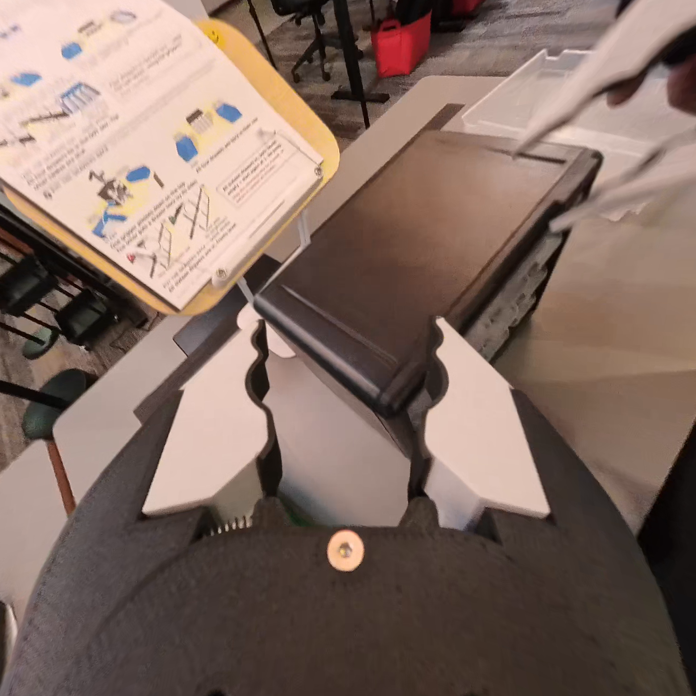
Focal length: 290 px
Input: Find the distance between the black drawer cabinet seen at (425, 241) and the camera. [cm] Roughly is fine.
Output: 23 cm
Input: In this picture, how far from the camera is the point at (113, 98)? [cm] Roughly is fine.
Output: 32 cm
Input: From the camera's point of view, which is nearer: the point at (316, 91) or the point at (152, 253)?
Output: the point at (152, 253)
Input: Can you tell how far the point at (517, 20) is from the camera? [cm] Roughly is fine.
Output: 223 cm
